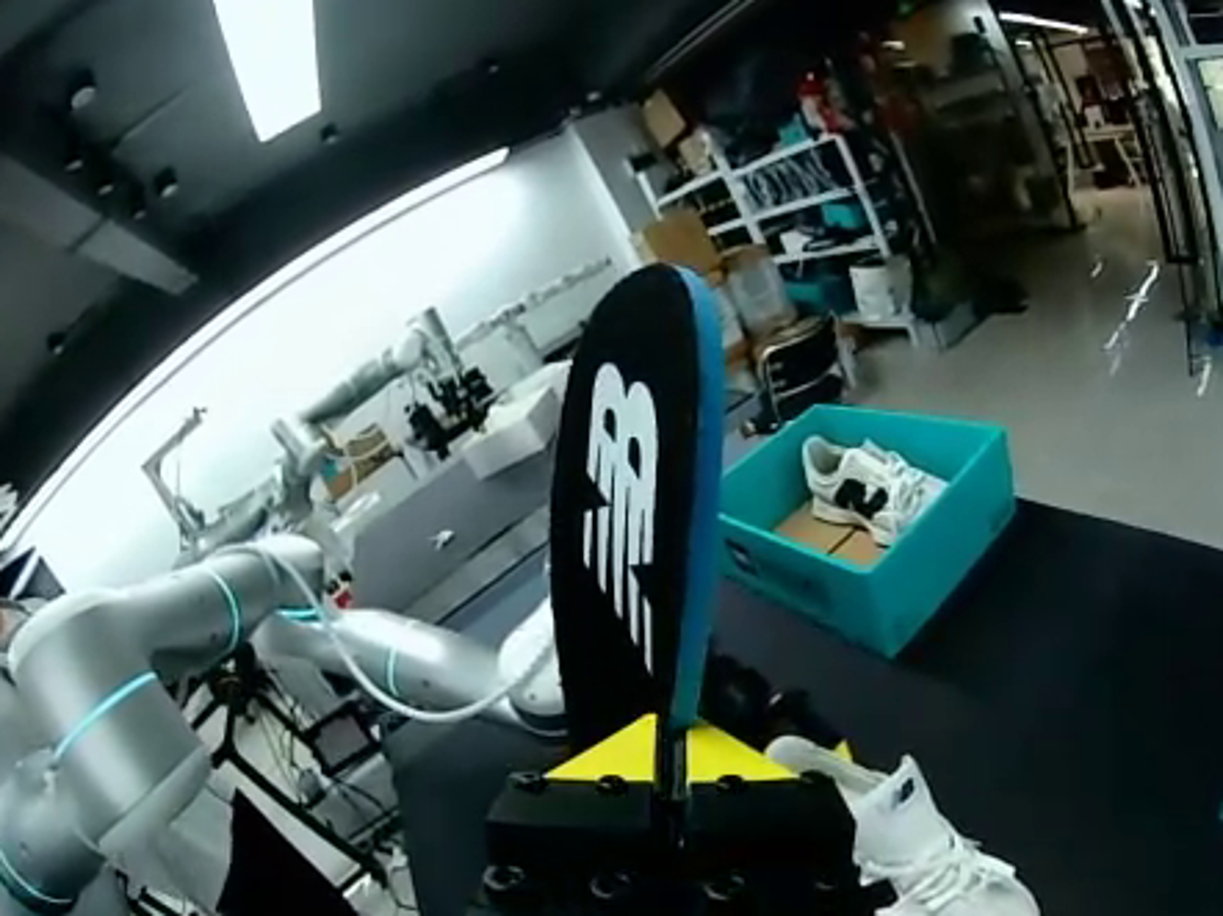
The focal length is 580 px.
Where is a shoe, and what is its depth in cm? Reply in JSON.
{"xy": [867, 485], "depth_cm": 79.3}
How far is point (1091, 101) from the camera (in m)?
3.81
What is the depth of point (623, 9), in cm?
317.0
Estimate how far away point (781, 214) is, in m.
3.60
